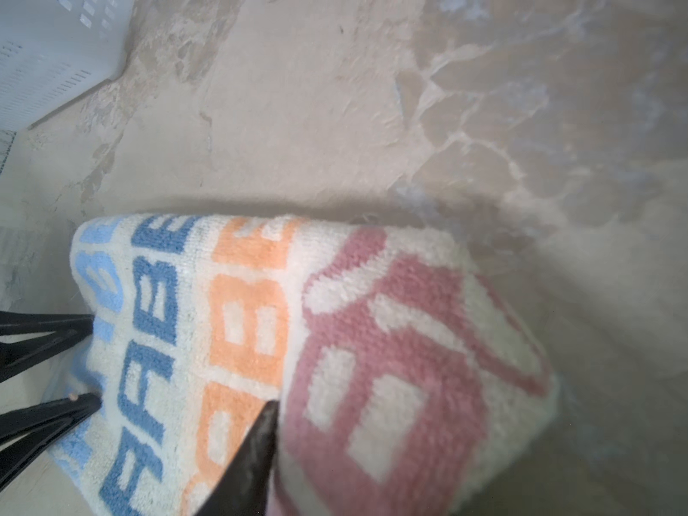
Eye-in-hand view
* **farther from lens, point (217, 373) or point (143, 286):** Point (143, 286).
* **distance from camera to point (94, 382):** 16.5 cm.
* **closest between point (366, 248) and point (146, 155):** Point (366, 248).
